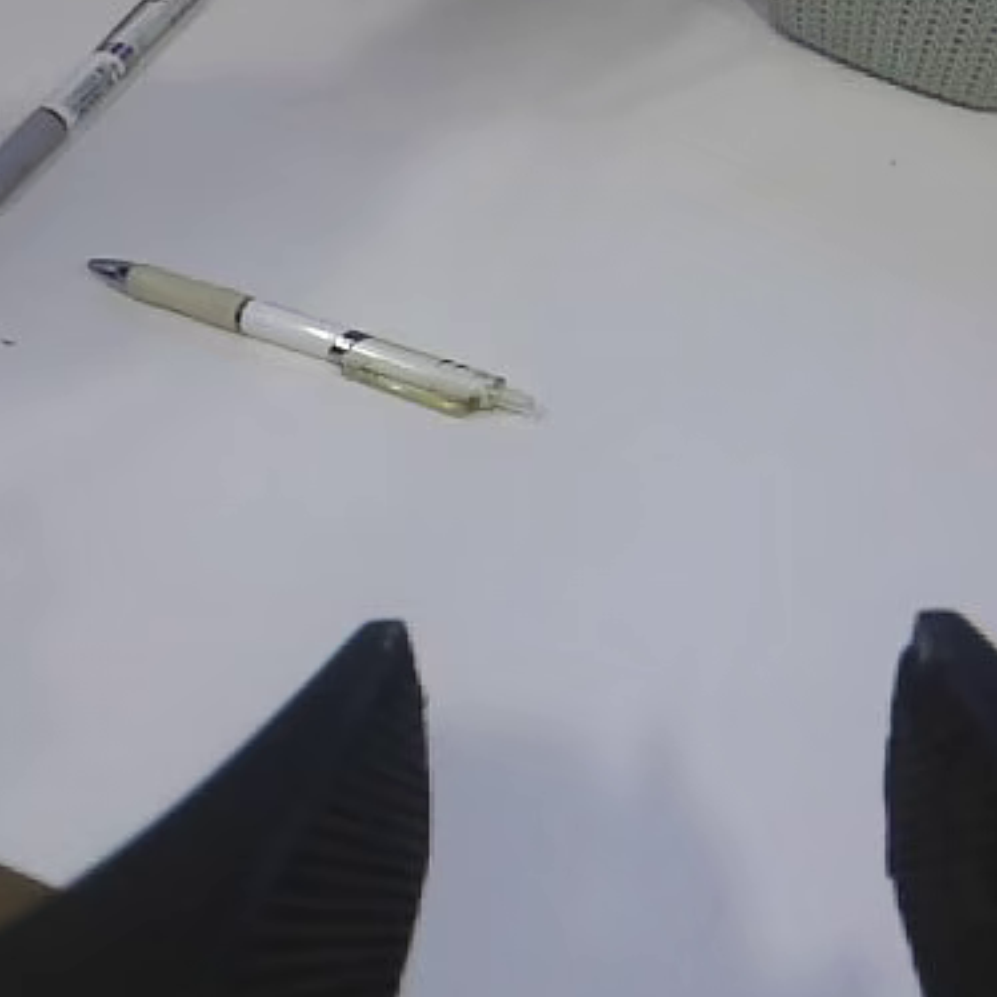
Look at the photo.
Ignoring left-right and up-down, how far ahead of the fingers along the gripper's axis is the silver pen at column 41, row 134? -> Approx. 347 millimetres.
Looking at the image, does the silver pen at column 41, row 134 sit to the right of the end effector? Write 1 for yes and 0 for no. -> 0
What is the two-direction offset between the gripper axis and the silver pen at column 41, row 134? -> 201 millimetres to the left, then 36 millimetres down.
